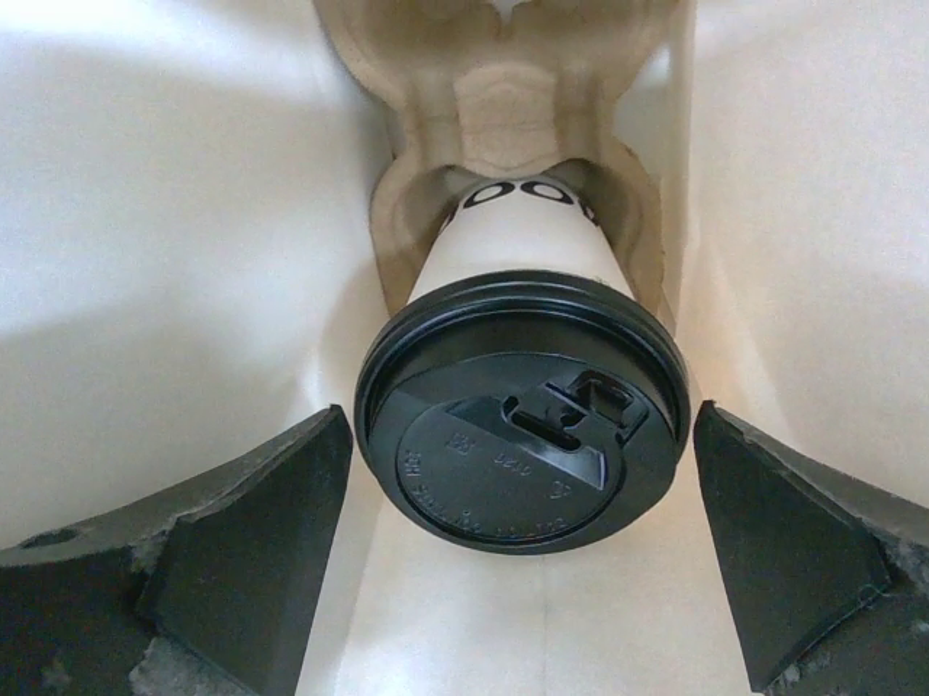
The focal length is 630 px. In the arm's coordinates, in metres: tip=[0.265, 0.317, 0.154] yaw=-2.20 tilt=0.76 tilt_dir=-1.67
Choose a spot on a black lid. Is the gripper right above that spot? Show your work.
Black lid: at (524, 392)
Going straight down, the gripper lands at: (521, 420)
Offset right in the picture ~ -0.012 m
Offset up in the picture ~ 0.021 m
Picture right, in the arm's axes = (cos(yaw), sin(yaw)) = (cos(-2.20), sin(-2.20)) = (-0.589, -0.808)
Picture up, in the arm's axes = (-sin(yaw), cos(yaw)) = (0.808, -0.589)
Move = offset right * picture right + offset up * picture up = -0.012 * (-0.589, -0.808) + 0.021 * (0.808, -0.589) = (0.024, -0.003) m
Target = tip + move = (0.265, 0.317) + (0.024, -0.003) = (0.289, 0.314) m
Length of the move = sqrt(0.024**2 + (-0.003)**2) = 0.024 m
Lined up (within 0.02 m)? 0.024 >= 0.02, so no
